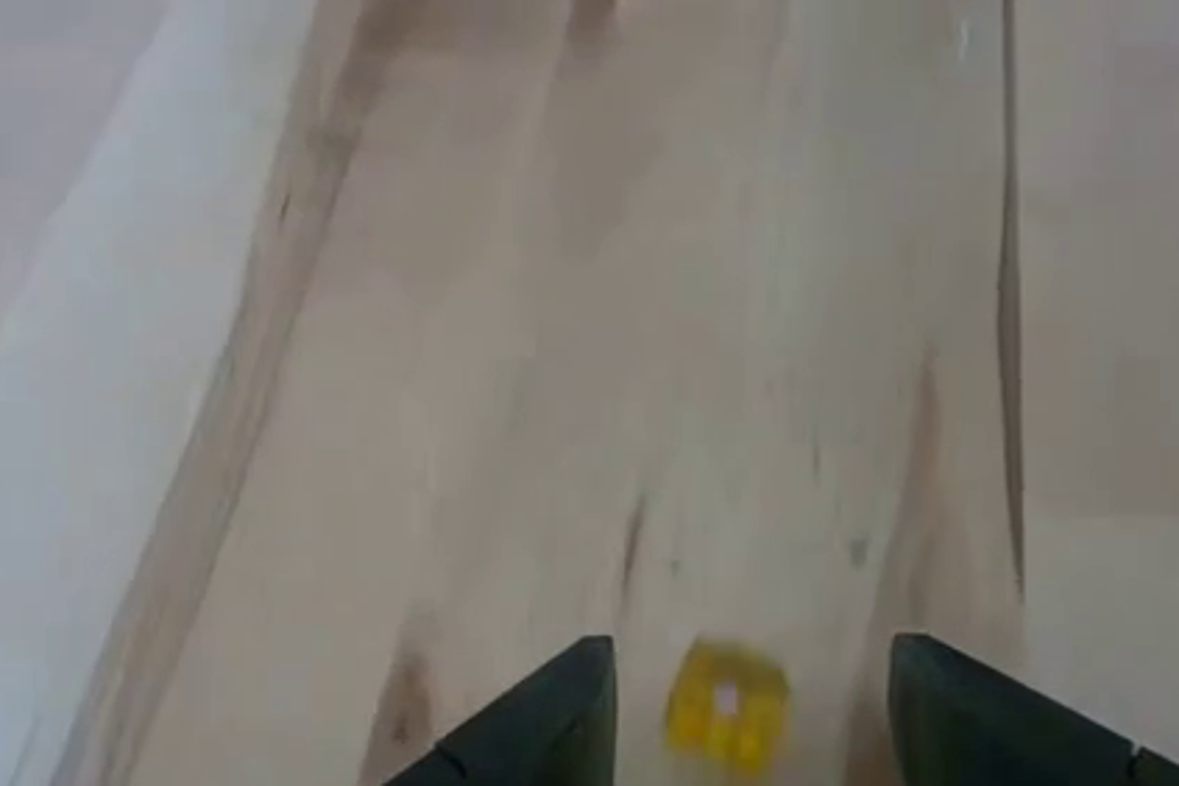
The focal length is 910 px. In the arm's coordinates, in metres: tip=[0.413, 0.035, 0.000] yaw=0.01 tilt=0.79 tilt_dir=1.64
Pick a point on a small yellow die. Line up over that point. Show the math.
Small yellow die: at (726, 706)
Spot straight below the gripper: (758, 694)
Error right in the image ≈ -0.005 m
Error up in the image ≈ -0.002 m
Image right, in the arm's axes = (cos(yaw), sin(yaw)) = (cos(0.01), sin(0.01)) = (1.000, 0.010)
Image up, in the arm's axes = (-sin(yaw), cos(yaw)) = (-0.010, 1.000)
Move = error right × image right + error up × image up = -0.005 × (1.000, 0.010) + (-0.002) × (-0.010, 1.000) = (-0.005, -0.002) m
New position = tip + move = (0.413, 0.035) + (-0.005, -0.002) = (0.408, 0.033) m
Distance to move = √((-0.005)² + (-0.002)²) = 0.005 m
Lined up to begin with (within 0.02 m)? 0.005 < 0.02, so yes
